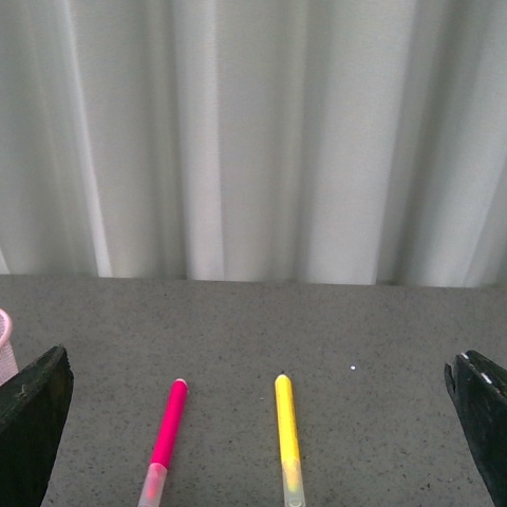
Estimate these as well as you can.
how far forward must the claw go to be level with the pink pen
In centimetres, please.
Roughly 14.6cm.
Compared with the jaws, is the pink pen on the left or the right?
Left!
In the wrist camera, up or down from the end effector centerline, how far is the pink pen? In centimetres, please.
Shift 26.1cm down to line up.
